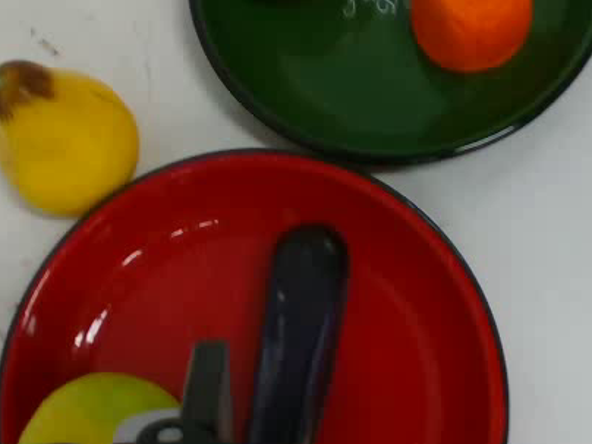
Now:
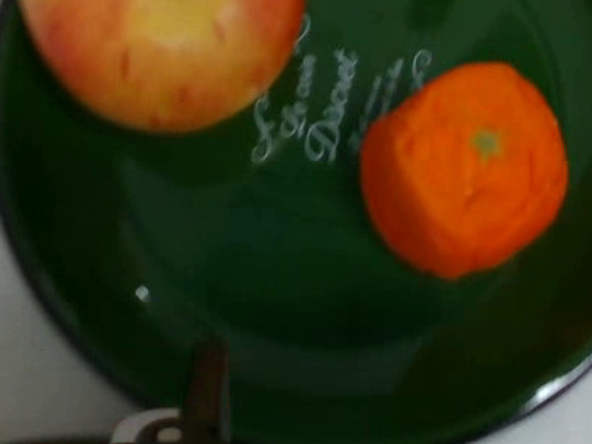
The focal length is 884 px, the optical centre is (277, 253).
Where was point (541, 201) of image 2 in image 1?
[515, 0]
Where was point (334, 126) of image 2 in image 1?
out of view
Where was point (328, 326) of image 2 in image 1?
[393, 106]
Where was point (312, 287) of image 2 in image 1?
[382, 85]
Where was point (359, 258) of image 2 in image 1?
[411, 67]
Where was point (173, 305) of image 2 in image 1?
[297, 97]
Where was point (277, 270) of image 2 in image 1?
[360, 76]
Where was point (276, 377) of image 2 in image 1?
[361, 134]
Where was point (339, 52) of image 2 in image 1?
out of view
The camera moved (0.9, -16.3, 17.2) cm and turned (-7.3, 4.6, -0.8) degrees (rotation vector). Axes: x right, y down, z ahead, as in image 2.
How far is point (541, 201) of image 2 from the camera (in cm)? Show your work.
In image 1: (515, 0)
Lens distortion: small
With the camera's turn undone = (515, 0) rotated by (7.3, -4.6, 0.8) degrees = (454, -118)
Parallax in y = -118 − 201 = -319 px
Pixels from centre = -118 − 253 = -371 px
Depth = (focal length × move down − pixels from centre × move ahead) ÷ parallax = (884 × (-16.3) − (-371) × 17.2) ÷ (-319) = (-14409.2 − (-6381.2)) ÷ (-319) = -8028 ÷ (-319) = 25.2 cm
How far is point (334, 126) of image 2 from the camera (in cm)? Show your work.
In image 1: out of view, so can't triangulate
Estimated depth ≈ 30.2 cm
